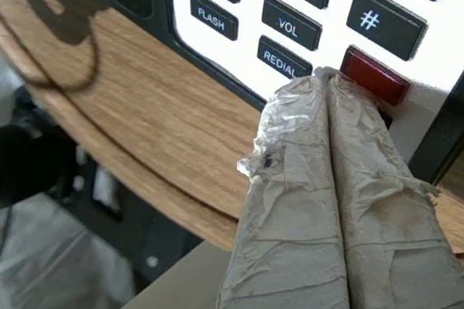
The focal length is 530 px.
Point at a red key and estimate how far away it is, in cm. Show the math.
Position in the image: (374, 76)
Edges: (344, 58), (403, 97)
Size in pixels = sqrt((403 - 344)**2 + (97 - 58)**2) = 71 px
Physical size ~ 1.5 cm
Depth = focal length * physical size / size in pixels = 530 * 1.5 / 71 = 11.2 cm
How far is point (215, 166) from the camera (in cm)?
22.9
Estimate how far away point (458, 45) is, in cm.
9.4
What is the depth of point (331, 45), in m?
0.112
